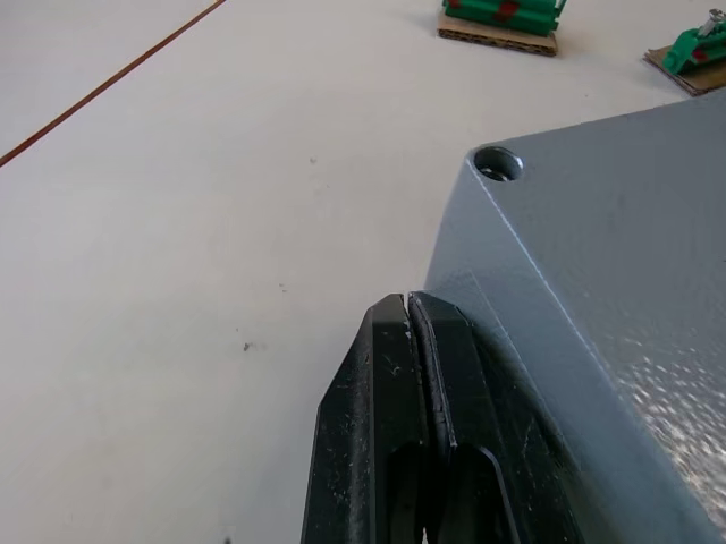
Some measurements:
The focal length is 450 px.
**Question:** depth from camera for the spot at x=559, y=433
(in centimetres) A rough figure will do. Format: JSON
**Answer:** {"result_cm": 7}

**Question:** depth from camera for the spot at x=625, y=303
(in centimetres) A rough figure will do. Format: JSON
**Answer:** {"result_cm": 6}

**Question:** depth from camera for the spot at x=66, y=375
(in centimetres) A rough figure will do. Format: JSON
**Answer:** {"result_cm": 10}

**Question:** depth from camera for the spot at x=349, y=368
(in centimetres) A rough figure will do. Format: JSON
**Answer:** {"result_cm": 7}

